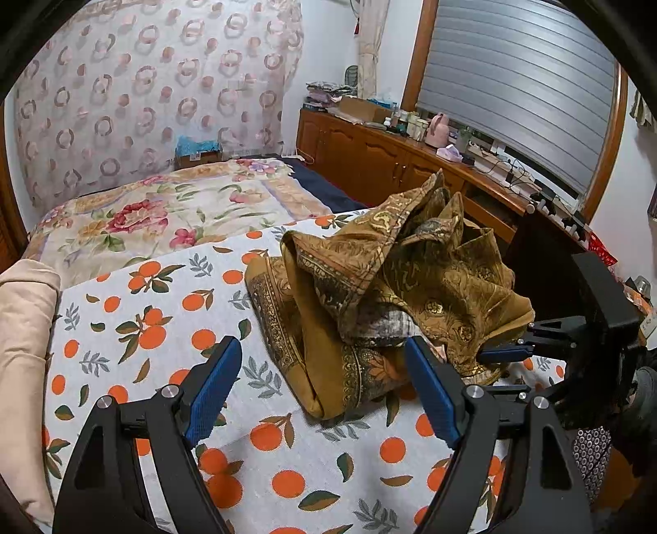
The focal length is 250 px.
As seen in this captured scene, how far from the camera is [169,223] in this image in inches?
28.17

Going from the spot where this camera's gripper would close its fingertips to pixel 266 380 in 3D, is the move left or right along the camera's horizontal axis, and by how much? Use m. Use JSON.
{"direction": "left", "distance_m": 0.040}

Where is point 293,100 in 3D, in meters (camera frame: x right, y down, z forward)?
(-0.224, -1.428, 1.696)

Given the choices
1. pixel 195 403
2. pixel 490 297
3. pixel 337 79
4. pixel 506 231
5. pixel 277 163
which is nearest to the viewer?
pixel 195 403

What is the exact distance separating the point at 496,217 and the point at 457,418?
123.3 centimetres

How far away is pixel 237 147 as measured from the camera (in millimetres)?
1695

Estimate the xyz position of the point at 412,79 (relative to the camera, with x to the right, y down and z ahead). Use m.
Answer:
(0.659, -1.432, 1.346)

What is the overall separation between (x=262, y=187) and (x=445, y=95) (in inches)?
56.73

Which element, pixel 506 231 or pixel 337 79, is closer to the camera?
pixel 506 231

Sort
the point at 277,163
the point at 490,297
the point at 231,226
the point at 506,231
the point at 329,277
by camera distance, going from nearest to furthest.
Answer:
1. the point at 329,277
2. the point at 490,297
3. the point at 231,226
4. the point at 506,231
5. the point at 277,163

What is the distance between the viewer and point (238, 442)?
13.5 centimetres

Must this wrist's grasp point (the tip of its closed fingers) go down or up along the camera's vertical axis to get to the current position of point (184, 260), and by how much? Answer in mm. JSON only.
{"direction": "up", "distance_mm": 53}

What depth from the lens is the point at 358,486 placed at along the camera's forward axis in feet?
0.41

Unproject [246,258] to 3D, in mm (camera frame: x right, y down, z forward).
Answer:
(-79, -19, 261)

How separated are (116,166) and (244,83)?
1.08 m

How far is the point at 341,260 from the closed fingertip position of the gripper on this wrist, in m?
0.05

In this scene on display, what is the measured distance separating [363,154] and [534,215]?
1186mm

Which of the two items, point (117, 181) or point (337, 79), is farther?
point (337, 79)

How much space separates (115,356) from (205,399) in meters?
0.15

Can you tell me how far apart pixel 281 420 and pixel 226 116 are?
195.9cm

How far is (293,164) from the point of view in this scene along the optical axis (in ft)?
4.15

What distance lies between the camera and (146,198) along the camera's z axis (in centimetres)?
81.7

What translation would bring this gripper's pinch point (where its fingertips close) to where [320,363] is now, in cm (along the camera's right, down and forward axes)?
(-0.1, 2.0, 2.5)

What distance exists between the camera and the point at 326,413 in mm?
149

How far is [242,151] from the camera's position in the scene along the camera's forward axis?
68.53 inches

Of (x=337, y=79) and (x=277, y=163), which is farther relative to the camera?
(x=337, y=79)

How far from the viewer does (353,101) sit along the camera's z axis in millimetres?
1456
